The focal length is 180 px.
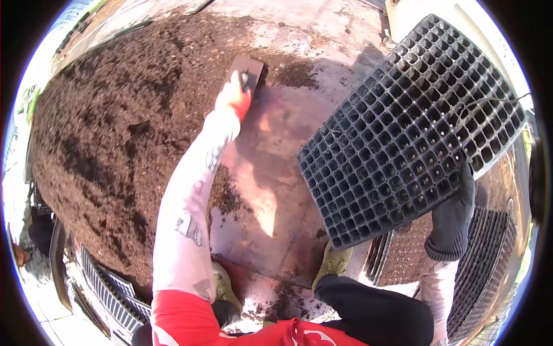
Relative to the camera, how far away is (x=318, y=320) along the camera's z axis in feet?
1.736

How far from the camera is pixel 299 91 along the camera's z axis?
0.516 metres

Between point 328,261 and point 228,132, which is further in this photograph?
point 328,261

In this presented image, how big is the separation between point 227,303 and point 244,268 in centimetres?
14.0

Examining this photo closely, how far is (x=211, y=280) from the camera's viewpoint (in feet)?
0.654

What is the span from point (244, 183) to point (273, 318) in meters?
0.529

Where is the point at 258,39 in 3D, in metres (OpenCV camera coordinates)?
(-0.057, -0.554, 0.513)

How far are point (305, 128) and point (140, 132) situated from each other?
53.8 cm

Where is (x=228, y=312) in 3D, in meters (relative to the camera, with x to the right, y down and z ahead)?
(-0.142, 0.402, 0.430)

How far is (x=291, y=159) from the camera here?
0.527m

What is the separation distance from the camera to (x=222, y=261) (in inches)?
21.34

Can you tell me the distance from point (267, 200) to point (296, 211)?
9.6 cm

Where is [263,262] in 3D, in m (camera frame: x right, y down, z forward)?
(-0.031, 0.261, 0.539)

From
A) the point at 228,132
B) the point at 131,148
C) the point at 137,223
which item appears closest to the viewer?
the point at 228,132

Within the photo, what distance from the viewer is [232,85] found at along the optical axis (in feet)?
1.167

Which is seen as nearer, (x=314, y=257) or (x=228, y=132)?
(x=228, y=132)

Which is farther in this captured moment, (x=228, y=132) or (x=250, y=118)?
(x=250, y=118)

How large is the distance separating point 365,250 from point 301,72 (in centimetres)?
65.1

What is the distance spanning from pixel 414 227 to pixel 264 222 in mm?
486

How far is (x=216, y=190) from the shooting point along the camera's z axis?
521mm

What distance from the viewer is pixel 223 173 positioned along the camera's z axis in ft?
1.731

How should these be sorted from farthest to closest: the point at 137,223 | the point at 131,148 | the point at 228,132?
1. the point at 137,223
2. the point at 131,148
3. the point at 228,132

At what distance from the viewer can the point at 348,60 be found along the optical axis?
50.9cm
